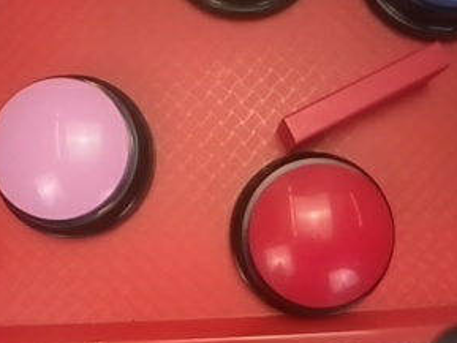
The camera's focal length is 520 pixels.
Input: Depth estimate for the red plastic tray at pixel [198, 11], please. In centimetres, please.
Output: 29.5
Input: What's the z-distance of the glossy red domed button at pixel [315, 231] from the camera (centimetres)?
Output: 25.4
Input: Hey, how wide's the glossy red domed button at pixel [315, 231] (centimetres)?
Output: 8.2
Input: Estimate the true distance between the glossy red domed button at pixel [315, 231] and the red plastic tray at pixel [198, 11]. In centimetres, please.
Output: 14.4
